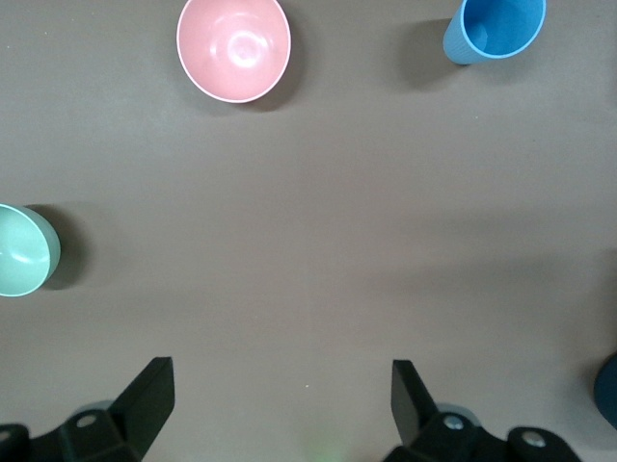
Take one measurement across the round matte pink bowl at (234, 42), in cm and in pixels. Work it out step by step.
True size ≈ 13.3 cm
Edge pixels: (178, 51), (289, 51)
Size in the image = 289 - 178 = 111 px
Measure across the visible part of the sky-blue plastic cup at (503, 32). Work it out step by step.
True size ≈ 9.7 cm
Edge pixels: (445, 32), (538, 32)
Size in the image = 538 - 445 = 93 px
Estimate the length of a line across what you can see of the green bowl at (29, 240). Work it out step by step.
True size ≈ 11.9 cm
Edge pixels: (30, 210), (30, 293)
Size in the image = 293 - 210 = 83 px
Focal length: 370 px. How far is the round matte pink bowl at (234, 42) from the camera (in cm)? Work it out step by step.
Depth = focal length * true size / size in the image = 370 * 13.3 / 111 = 44.3 cm
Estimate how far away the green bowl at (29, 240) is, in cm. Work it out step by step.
Depth = focal length * true size / size in the image = 370 * 11.9 / 83 = 53.0 cm
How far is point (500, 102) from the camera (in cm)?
48.3
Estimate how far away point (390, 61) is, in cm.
47.9
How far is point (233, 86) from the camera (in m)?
0.478
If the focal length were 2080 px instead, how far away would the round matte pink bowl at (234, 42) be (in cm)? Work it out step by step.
Depth = focal length * true size / size in the image = 2080 * 13.3 / 111 = 249.2 cm
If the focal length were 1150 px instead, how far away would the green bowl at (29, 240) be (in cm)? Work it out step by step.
Depth = focal length * true size / size in the image = 1150 * 11.9 / 83 = 164.9 cm
